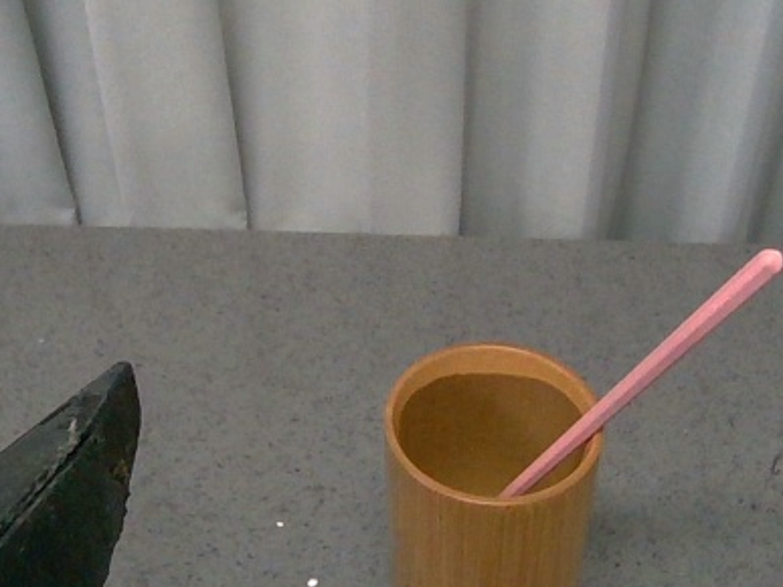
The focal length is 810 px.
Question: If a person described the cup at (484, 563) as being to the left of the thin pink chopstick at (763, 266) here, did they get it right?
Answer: yes

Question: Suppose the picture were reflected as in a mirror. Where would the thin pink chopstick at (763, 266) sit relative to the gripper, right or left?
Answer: left

